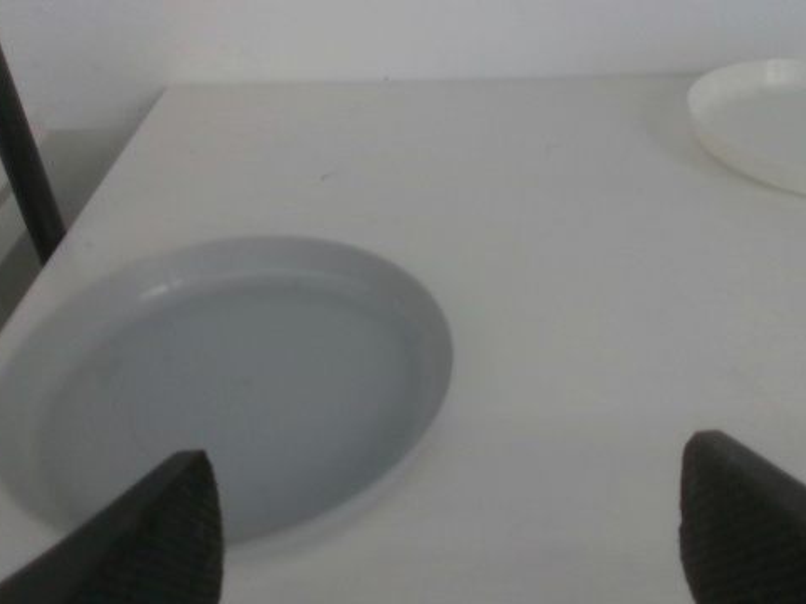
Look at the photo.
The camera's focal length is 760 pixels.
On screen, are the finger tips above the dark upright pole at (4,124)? No.
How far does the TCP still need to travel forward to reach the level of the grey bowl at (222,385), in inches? 7.7 in ahead.
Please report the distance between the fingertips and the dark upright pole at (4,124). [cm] 37.3 cm away.
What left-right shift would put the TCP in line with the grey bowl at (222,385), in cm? Roughly 9.5 cm to the left.
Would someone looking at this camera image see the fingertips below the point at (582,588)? No.
